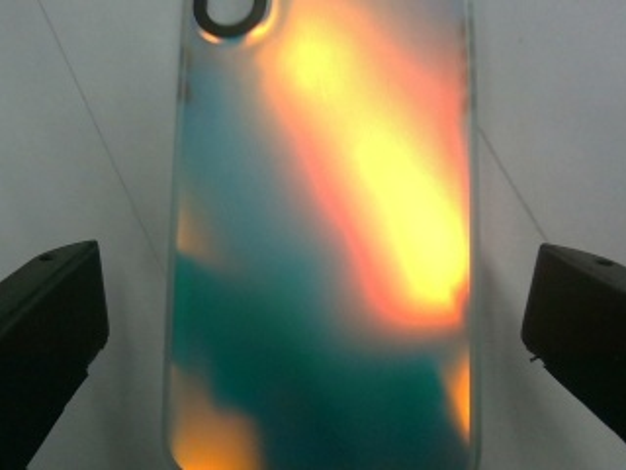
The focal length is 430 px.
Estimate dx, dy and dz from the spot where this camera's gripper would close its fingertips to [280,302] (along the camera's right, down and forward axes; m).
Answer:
(-0.006, 0.008, -0.006)

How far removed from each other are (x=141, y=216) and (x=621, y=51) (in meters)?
0.129

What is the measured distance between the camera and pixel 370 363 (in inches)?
3.68

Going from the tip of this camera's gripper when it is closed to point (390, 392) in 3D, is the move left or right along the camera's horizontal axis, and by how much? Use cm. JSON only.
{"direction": "right", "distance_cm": 1.8}

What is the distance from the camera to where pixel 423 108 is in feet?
0.367

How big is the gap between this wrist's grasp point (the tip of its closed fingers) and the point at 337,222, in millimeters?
15

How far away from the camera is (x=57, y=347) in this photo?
6.7 cm

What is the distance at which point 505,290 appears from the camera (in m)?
0.108

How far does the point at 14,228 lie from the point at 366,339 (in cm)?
9.9

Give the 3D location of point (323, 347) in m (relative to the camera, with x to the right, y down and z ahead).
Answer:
(0.002, 0.027, 0.101)

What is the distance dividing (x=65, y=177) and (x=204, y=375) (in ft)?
0.214

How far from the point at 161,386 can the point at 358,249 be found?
6.1cm

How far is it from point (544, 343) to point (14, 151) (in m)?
0.136

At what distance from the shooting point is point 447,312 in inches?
4.21

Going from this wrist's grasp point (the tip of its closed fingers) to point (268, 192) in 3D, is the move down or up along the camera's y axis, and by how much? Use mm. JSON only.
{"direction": "up", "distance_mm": 19}

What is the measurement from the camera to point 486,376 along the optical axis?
10.6 cm

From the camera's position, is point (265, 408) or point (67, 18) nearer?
point (265, 408)

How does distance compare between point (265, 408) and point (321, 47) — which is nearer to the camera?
point (265, 408)

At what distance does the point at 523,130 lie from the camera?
11.2 centimetres

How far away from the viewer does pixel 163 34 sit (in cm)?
11.4

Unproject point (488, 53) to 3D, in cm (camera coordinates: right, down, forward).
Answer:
(4.5, -4.6, 11.3)

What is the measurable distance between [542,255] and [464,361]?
1.40 inches

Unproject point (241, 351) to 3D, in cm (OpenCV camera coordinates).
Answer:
(-1.8, 2.9, 10.5)

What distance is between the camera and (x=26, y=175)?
11.0 centimetres
